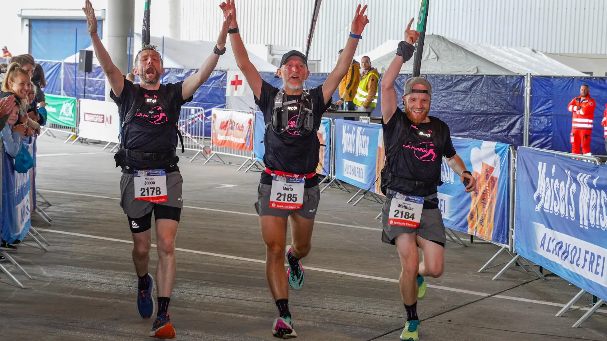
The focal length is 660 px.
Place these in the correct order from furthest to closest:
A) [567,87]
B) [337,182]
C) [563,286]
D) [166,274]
1. [567,87]
2. [337,182]
3. [563,286]
4. [166,274]

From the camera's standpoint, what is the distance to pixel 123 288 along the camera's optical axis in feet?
19.5

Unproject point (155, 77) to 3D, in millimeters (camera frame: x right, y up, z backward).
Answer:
(-1129, 711, -5017)

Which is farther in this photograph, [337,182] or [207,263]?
[337,182]

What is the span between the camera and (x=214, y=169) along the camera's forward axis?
1558 cm

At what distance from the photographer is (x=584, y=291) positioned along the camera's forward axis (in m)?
5.47

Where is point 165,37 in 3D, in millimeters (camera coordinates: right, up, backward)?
(-5880, 5668, -28019)

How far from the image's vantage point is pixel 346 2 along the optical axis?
31289 mm

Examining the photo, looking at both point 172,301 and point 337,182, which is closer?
point 172,301

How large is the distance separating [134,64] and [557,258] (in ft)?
13.2

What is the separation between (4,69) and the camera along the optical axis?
35.4 ft

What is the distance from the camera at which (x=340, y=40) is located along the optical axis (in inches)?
1243

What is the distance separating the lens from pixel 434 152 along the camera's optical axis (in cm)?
491

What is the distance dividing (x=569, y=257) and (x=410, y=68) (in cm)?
1950

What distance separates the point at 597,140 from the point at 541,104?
1.97m

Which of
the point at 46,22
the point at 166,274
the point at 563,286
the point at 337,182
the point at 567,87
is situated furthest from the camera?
the point at 46,22

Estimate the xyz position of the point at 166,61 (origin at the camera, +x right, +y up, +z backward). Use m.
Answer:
(-5.01, 4.00, -24.09)

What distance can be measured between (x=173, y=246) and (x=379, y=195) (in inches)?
283

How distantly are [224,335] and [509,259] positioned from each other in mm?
4201

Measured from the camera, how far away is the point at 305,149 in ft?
16.1

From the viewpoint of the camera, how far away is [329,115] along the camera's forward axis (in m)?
13.9

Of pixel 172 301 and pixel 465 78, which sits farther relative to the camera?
pixel 465 78

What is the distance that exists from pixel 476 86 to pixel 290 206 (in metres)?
17.8
